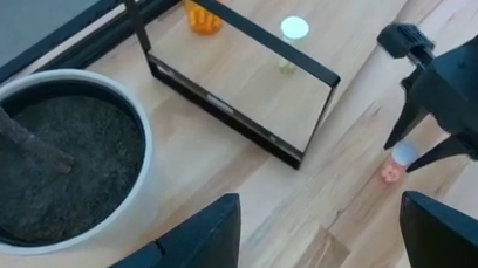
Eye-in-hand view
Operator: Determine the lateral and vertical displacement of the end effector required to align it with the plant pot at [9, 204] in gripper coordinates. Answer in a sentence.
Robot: To line the gripper up with the plant pot at [9, 204] in its own frame, it should move 20.2 centimeters to the left and 7.2 centimeters down.
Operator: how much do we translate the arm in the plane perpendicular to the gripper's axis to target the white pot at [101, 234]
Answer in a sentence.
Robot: Lining up the fingers on the white pot at [101, 234] means moving them 13.1 centimeters to the left and 8.4 centimeters down.
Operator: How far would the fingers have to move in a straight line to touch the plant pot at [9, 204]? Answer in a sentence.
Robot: From the fingertips, the distance to the plant pot at [9, 204] comes to 25.2 centimeters.
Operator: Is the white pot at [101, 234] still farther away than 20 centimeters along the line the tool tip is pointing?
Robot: No.
